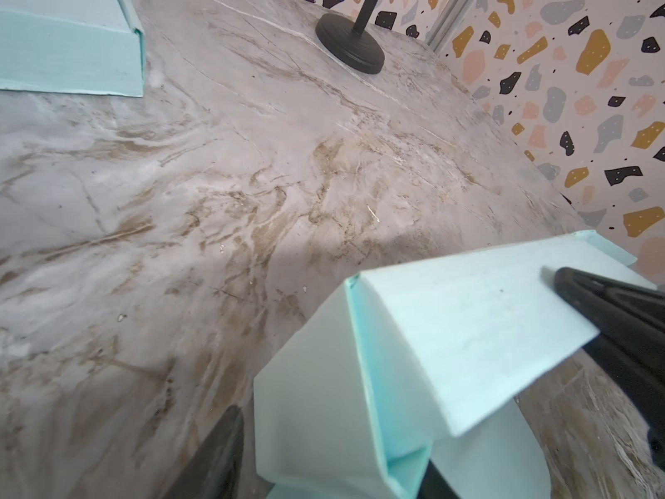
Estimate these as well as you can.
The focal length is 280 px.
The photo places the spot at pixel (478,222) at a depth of thirty-five centimetres.
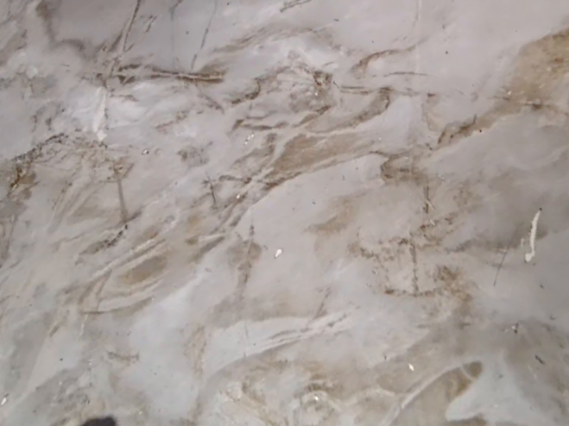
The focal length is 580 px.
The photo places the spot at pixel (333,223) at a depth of twenty-six centimetres.
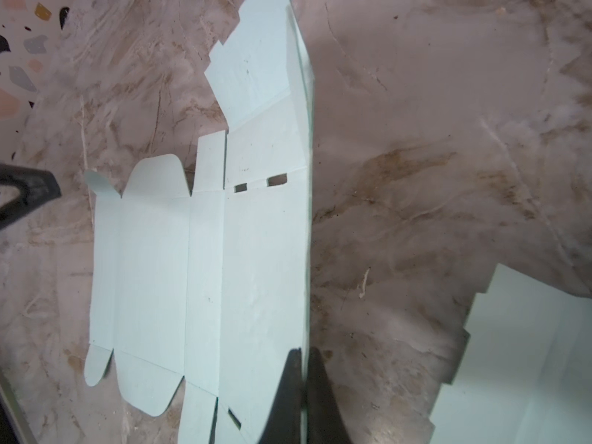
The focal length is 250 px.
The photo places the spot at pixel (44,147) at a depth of forty centimetres.
